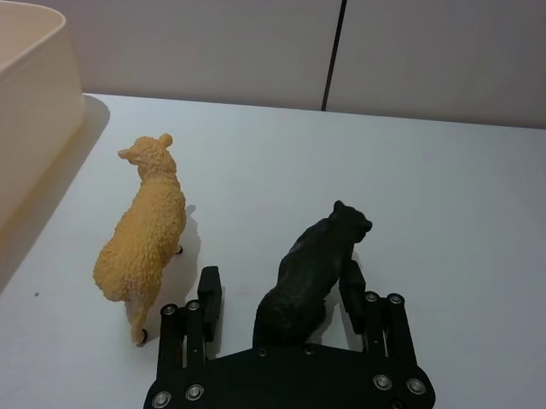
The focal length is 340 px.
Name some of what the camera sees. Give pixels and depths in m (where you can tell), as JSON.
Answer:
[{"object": "sheep", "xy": [146, 239], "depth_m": 0.142}, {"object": "worktop", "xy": [452, 188], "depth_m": 0.284}, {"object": "black bear", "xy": [311, 265]}]

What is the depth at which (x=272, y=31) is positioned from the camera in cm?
31.2

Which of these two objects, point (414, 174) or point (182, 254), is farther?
point (414, 174)

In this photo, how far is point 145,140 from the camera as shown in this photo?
0.564 ft

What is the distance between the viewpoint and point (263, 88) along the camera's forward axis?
34.9cm

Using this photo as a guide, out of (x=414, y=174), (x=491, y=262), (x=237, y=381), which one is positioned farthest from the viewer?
(x=414, y=174)

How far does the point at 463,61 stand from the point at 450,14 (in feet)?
0.175

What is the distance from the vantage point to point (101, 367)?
152 millimetres

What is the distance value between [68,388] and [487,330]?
21.4 cm

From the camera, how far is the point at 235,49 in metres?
0.323

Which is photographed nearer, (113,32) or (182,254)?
(182,254)

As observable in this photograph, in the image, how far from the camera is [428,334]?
0.180m

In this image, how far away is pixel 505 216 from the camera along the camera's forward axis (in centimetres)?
26.4

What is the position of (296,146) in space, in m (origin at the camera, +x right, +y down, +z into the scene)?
(0.020, -0.054, 0.309)

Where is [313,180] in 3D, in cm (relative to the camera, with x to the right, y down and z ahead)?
(3.2, -2.0, 27.6)

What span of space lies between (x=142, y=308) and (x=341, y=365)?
8.8 centimetres

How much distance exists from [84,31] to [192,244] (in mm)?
242

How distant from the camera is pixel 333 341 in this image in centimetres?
17.7
